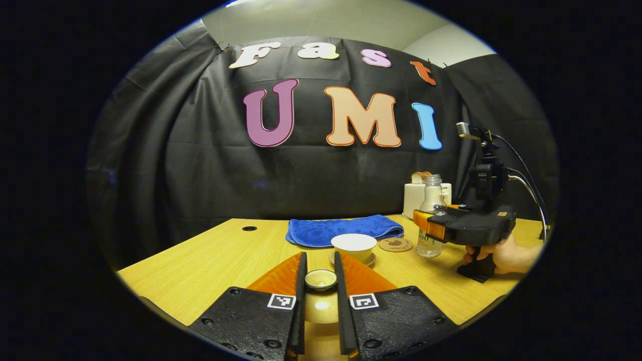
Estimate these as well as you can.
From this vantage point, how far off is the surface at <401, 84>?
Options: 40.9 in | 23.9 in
23.9 in
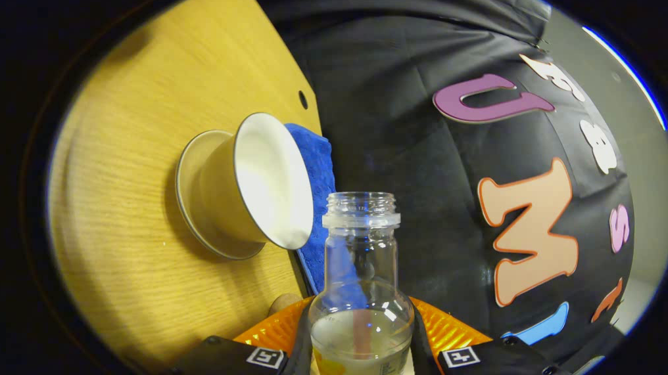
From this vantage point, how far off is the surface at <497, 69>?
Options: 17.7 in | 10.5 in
17.7 in
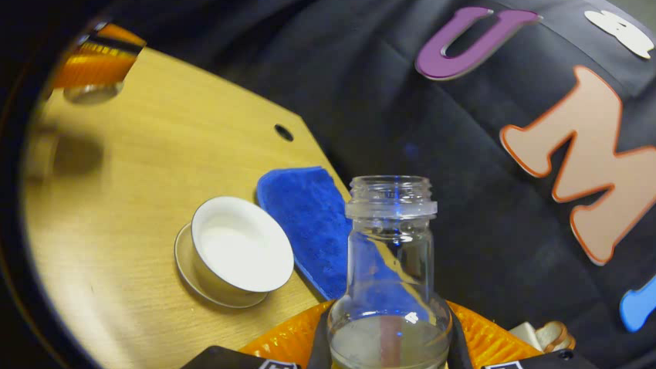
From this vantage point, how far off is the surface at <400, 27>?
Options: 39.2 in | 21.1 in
21.1 in
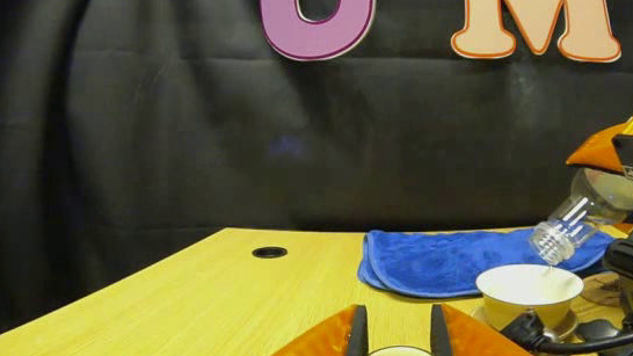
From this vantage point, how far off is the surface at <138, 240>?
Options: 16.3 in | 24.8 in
24.8 in
